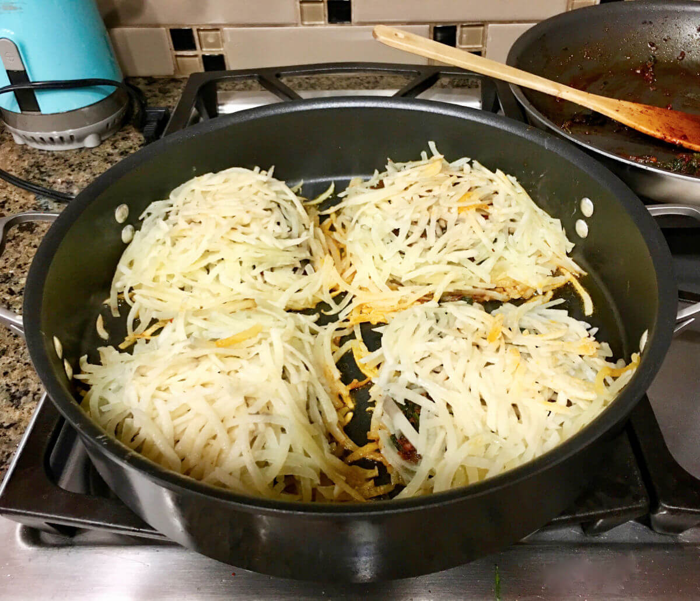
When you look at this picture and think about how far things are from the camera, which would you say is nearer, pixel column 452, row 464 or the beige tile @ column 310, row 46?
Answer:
pixel column 452, row 464
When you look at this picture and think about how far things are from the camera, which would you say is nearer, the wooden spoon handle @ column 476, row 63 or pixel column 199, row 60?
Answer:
the wooden spoon handle @ column 476, row 63
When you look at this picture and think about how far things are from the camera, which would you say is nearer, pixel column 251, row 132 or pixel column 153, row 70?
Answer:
pixel column 251, row 132
